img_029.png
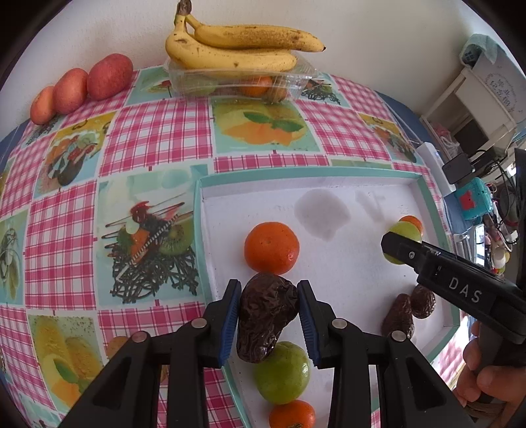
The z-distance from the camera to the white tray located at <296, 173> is 168 mm.
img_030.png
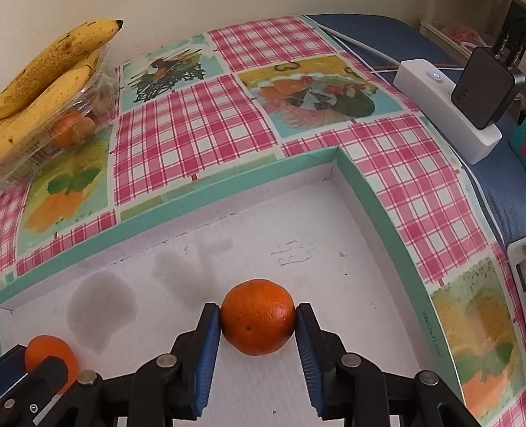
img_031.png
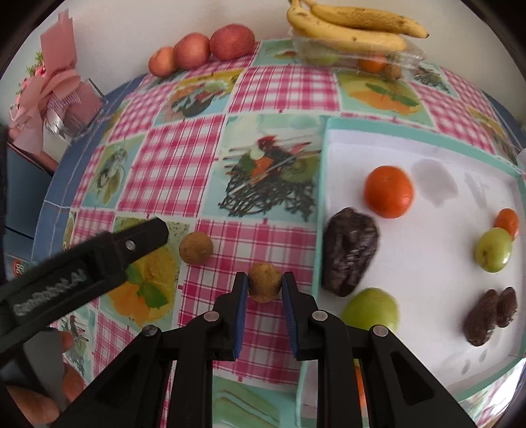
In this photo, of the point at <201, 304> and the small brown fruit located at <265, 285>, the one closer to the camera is the small brown fruit located at <265, 285>.
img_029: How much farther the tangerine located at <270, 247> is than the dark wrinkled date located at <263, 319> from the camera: 28 mm.
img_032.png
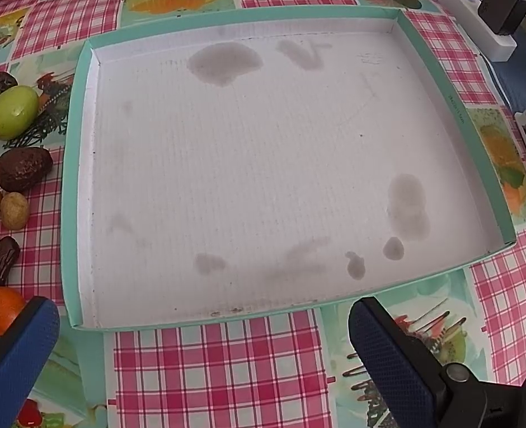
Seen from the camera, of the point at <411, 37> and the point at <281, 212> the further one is the point at <411, 37>.
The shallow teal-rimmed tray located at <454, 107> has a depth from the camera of 239 mm.
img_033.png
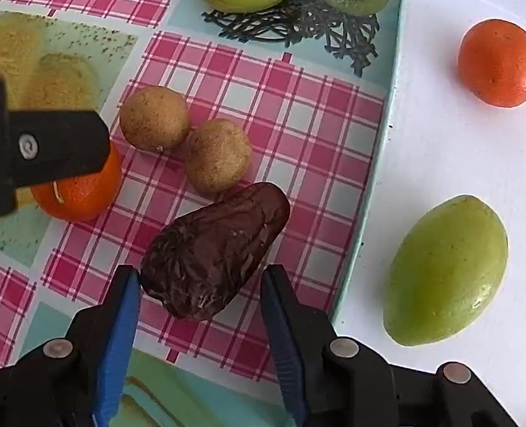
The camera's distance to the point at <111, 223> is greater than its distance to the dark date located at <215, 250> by 26 mm.
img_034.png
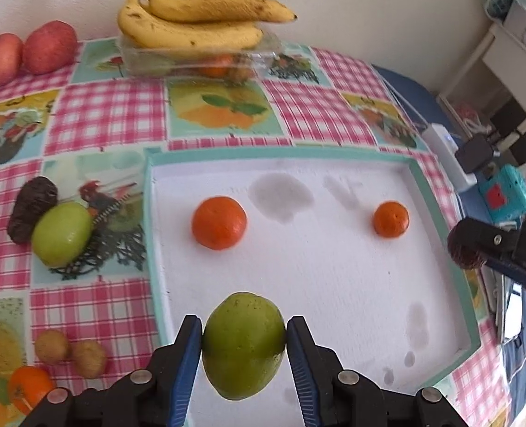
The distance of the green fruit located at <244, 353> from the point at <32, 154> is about 261 mm.
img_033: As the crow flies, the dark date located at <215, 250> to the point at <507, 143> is 136 mm.
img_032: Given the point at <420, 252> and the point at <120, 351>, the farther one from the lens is the point at <420, 252>.
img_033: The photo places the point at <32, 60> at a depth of 153 mm.
